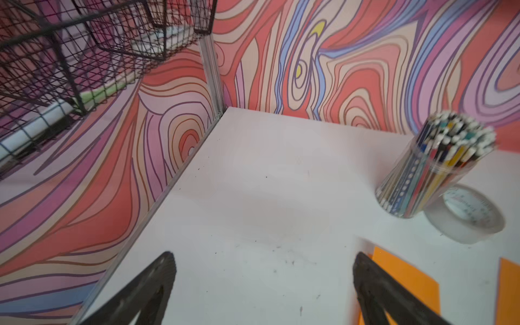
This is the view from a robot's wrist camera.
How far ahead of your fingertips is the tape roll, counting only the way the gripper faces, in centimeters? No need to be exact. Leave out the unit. 17
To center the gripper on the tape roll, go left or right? right
